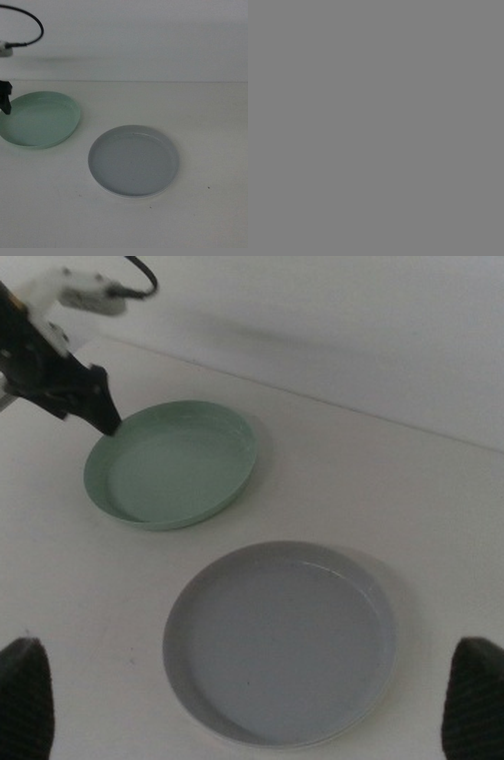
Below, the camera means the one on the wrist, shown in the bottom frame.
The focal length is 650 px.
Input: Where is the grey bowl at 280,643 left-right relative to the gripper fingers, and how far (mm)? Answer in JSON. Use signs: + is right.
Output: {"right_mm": 47}
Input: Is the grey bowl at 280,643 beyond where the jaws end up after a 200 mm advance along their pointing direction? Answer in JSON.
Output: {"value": true}
